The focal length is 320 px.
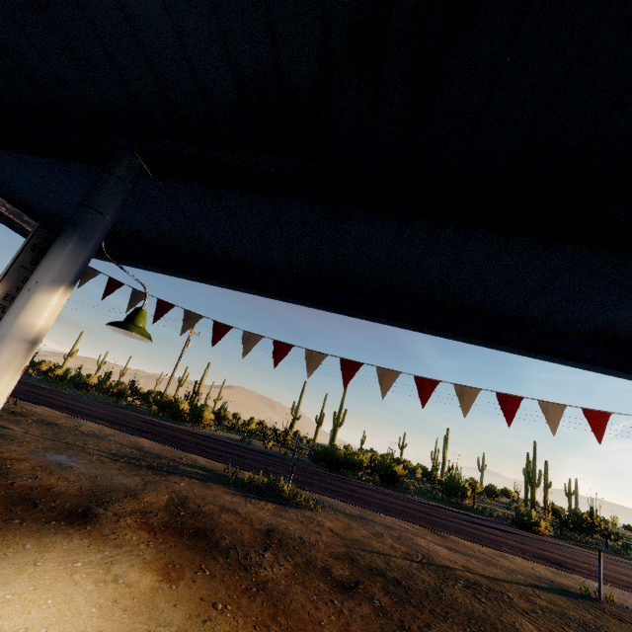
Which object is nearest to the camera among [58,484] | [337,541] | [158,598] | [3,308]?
[3,308]

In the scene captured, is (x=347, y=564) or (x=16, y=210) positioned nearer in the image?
(x=16, y=210)

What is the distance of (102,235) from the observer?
2.75 meters

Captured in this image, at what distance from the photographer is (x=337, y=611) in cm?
438

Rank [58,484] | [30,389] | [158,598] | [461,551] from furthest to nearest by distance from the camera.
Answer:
1. [30,389]
2. [461,551]
3. [58,484]
4. [158,598]

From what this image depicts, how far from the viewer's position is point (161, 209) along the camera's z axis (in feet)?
13.4

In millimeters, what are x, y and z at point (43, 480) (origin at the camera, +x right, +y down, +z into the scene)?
(-5061, 3059, 5879)

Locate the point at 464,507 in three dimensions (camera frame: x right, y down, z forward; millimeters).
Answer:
(9781, 12576, 20797)

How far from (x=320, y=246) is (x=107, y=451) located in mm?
9343

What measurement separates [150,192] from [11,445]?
299 inches

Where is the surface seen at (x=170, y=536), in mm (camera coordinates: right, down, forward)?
(-2330, 3530, 5055)

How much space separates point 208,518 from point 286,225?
591 cm

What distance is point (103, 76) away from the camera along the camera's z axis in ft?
8.14

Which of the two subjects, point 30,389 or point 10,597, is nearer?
point 10,597

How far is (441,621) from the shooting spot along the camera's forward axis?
4832 mm

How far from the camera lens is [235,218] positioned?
3.80 m

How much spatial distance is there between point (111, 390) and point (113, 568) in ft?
87.6

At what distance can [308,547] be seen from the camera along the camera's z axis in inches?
242

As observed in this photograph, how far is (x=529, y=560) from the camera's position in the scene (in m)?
10.1

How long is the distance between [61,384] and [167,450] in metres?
20.8

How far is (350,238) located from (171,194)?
215cm

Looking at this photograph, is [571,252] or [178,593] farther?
[178,593]

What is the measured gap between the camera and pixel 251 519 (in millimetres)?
6750
